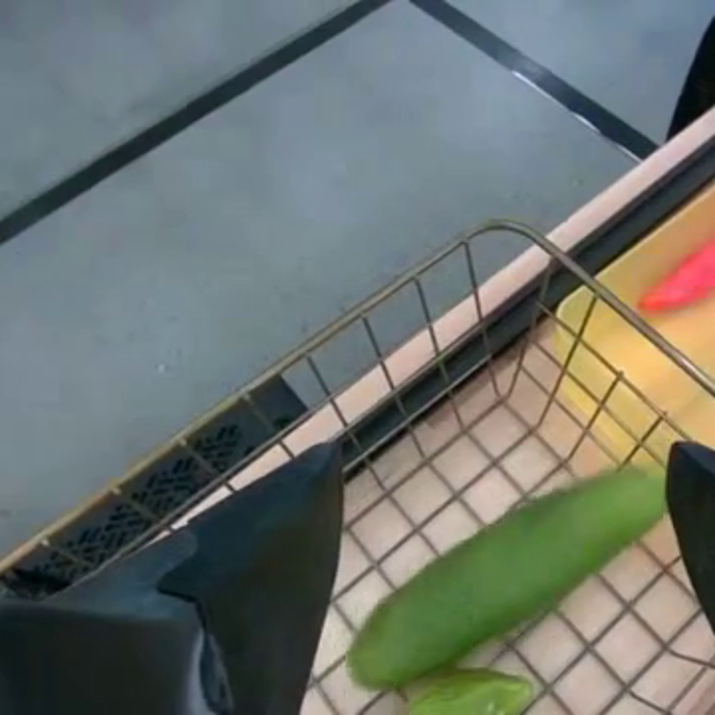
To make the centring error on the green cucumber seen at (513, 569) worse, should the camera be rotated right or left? Left.
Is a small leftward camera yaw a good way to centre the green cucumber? No.
